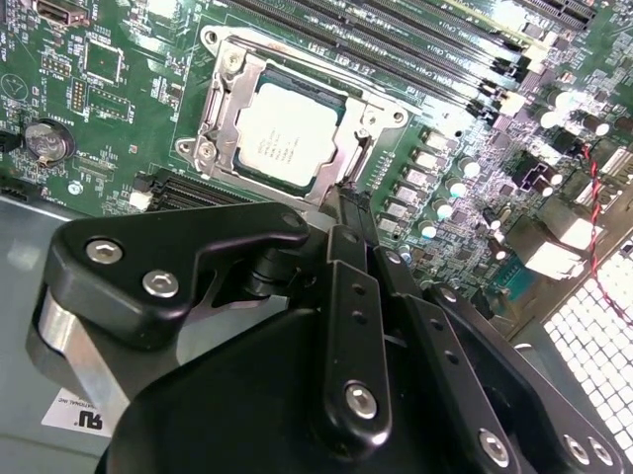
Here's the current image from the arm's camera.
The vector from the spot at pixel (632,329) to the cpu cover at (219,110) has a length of 209 mm.
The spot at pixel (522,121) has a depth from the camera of 190 mm.
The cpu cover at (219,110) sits 186 mm from the camera.
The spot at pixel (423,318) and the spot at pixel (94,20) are 188 mm apart.
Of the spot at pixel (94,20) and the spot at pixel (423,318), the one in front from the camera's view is the spot at pixel (423,318).
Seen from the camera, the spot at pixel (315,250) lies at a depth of 116 mm.
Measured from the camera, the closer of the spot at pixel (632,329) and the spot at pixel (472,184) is the spot at pixel (632,329).
